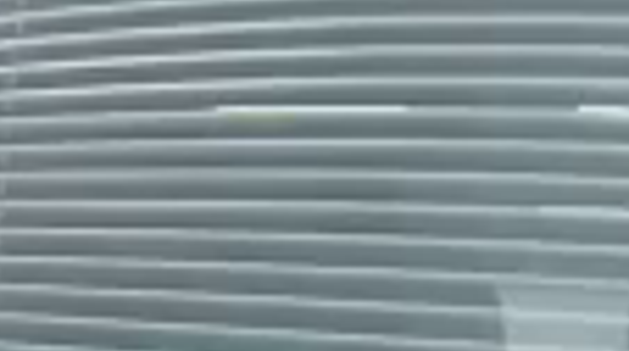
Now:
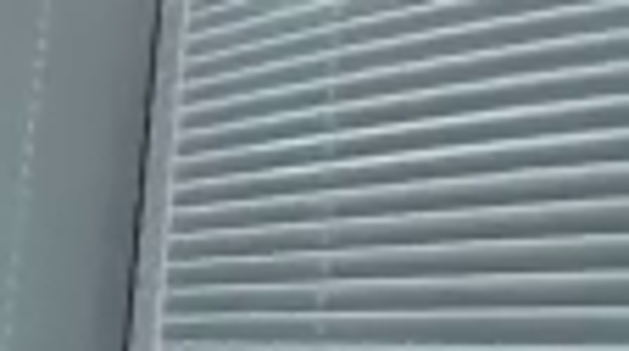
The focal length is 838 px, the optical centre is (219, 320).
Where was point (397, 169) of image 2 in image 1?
[92, 101]
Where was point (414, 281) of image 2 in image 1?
[101, 203]
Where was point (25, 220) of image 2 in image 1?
out of view
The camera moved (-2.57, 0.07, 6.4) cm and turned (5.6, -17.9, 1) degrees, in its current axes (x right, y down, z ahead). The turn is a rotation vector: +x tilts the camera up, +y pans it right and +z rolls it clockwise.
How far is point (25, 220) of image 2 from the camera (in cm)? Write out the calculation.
Match in image 1: out of view, so can't triangulate
Estimated depth ≈ 80.3 cm
